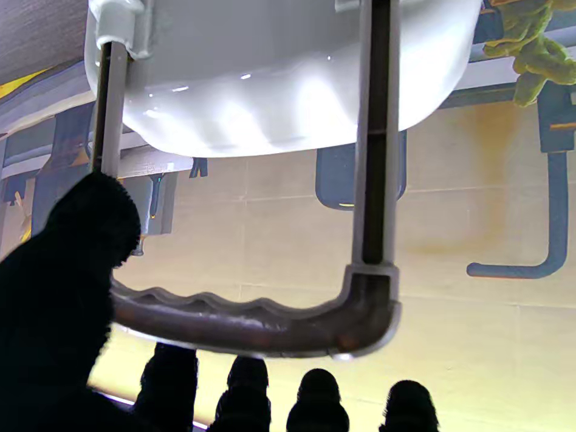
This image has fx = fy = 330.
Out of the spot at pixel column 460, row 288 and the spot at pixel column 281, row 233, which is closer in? the spot at pixel column 460, row 288
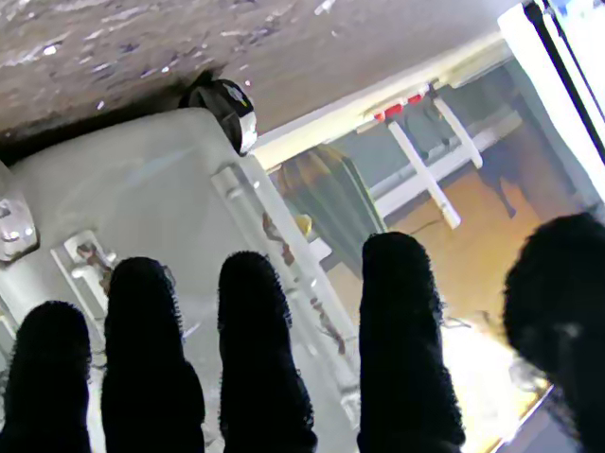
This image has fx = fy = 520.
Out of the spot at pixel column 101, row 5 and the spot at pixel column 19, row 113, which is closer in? the spot at pixel column 101, row 5
